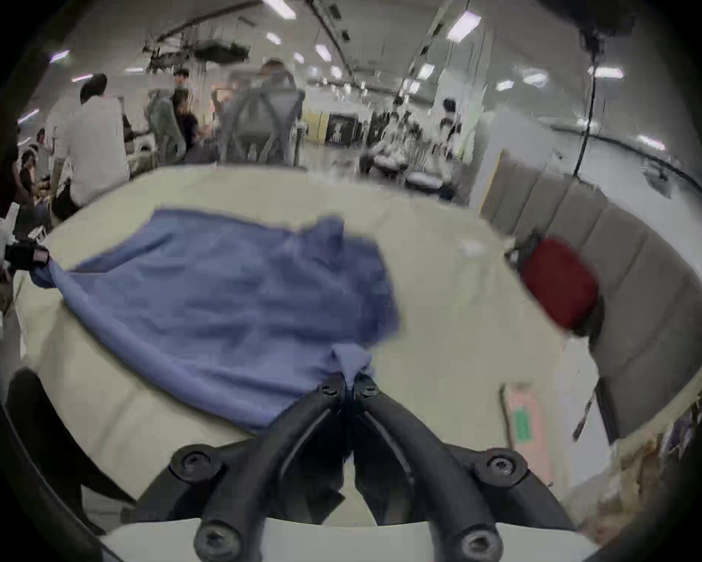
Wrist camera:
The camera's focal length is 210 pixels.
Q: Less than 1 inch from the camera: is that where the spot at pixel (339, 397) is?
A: No
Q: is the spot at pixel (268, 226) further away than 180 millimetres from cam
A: Yes
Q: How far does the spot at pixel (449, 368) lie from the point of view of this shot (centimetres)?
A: Close to 24.3 centimetres.
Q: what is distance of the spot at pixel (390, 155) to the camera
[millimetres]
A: Around 3399 millimetres.
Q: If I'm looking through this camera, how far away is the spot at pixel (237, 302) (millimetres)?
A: Somewhere near 256 millimetres.
